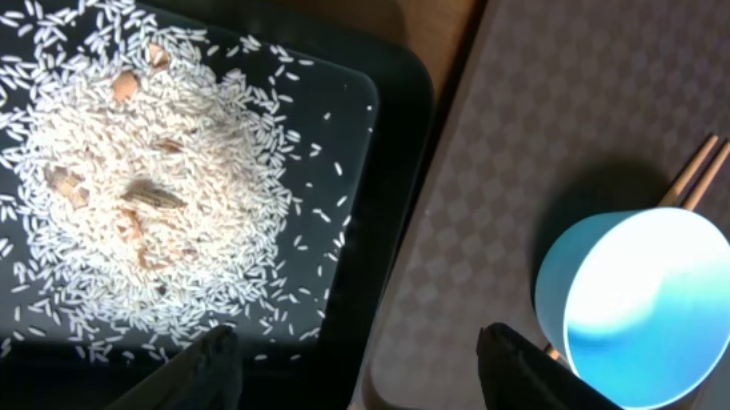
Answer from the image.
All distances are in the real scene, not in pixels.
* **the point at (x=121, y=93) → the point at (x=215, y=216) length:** 6.6 cm.
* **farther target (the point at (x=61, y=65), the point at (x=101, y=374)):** The point at (x=101, y=374).
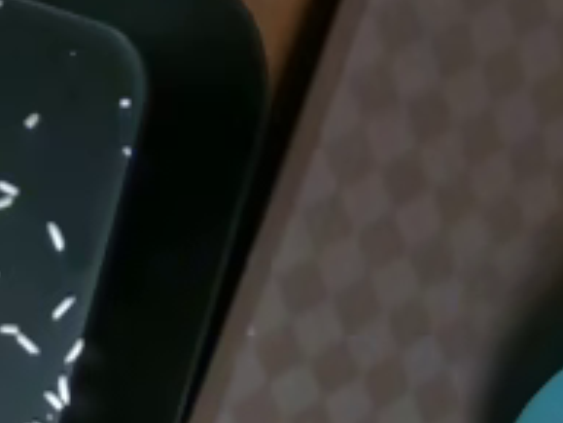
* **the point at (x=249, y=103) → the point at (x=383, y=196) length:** 7.3 cm.
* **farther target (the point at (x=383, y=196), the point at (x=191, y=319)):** The point at (x=383, y=196).
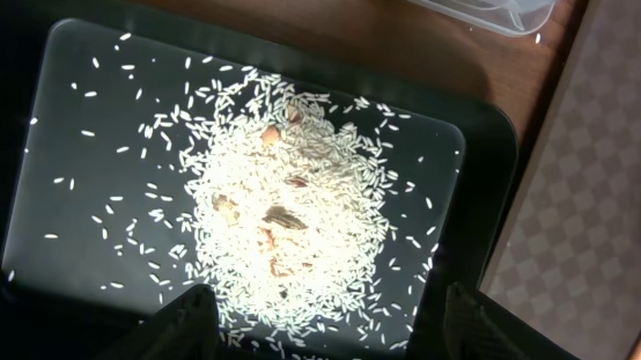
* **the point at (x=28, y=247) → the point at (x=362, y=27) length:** 23.4 cm.
